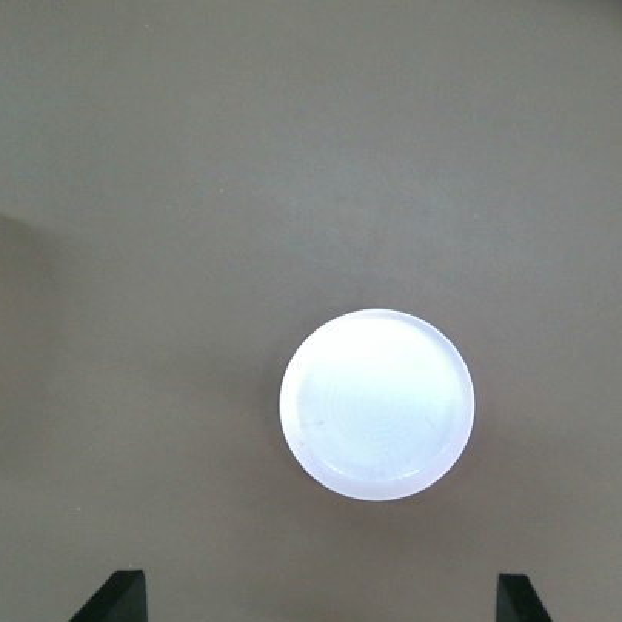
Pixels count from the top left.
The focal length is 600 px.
Seen from the camera, the white plate at <379, 404> lies at a depth of 57.6cm.
Edge to edge, the white plate at <379, 404> spans 18.4cm.
